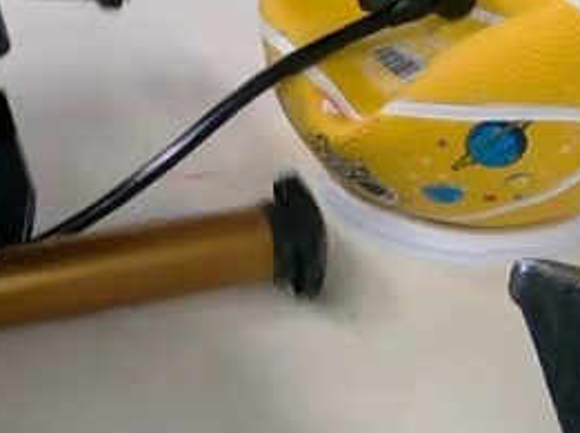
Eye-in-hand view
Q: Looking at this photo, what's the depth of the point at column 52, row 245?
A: around 299 mm
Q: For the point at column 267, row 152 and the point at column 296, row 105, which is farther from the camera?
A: the point at column 267, row 152
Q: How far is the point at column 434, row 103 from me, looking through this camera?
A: around 290 mm
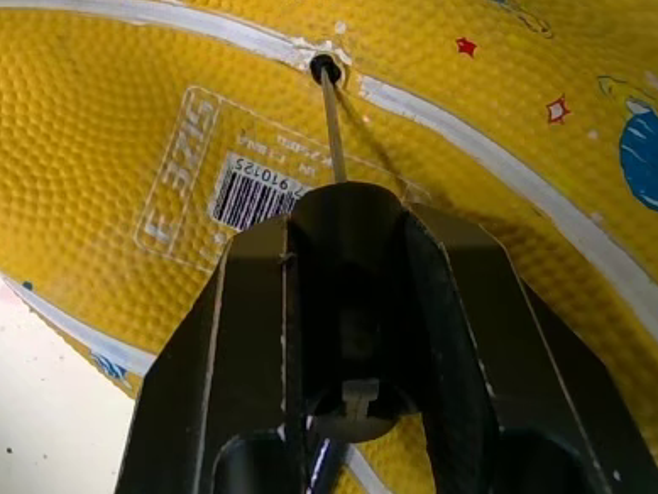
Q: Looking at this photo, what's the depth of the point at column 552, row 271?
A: around 96 mm
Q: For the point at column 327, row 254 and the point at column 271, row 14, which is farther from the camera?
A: the point at column 271, row 14
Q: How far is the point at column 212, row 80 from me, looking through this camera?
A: around 120 mm
